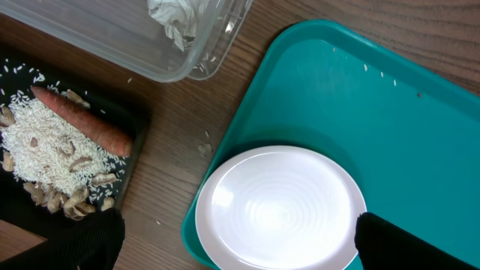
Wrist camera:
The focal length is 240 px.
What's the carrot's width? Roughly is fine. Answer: 0.02 m
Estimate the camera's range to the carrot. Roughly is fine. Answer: 0.25 m
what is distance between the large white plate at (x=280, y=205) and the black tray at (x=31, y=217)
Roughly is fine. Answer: 0.31 m
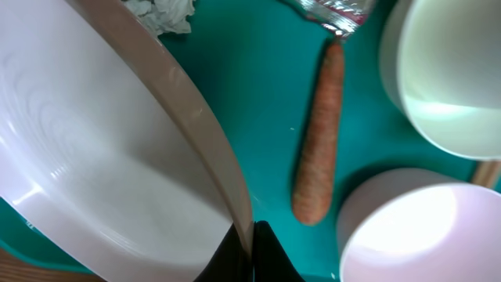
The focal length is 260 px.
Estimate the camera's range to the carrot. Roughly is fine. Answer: 0.17 m
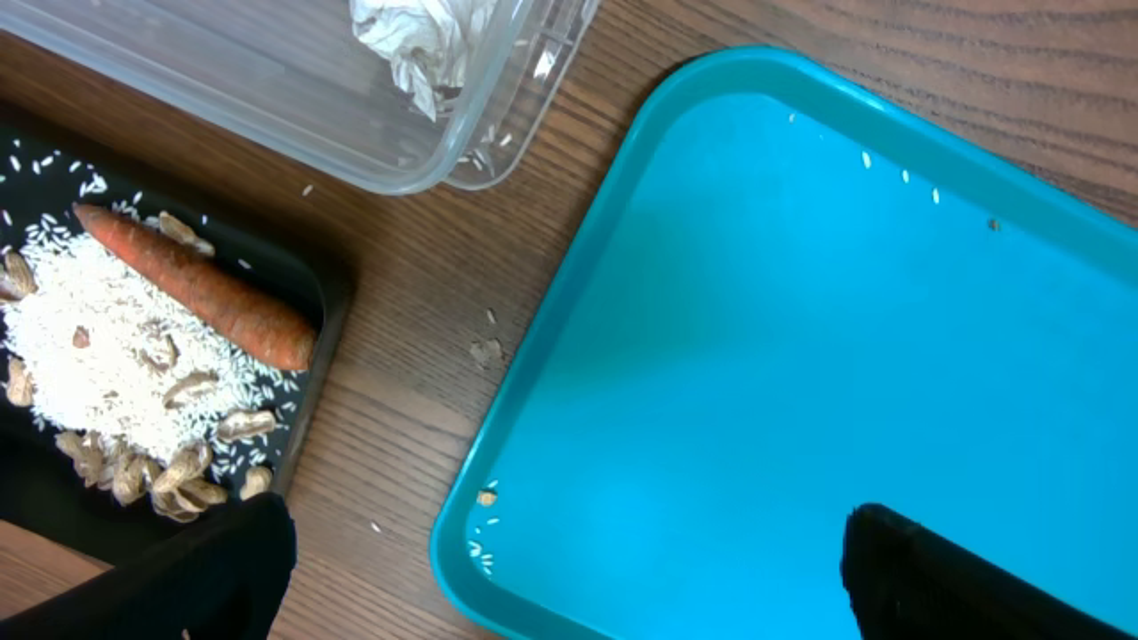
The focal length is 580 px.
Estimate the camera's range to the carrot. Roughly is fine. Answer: 0.25 m
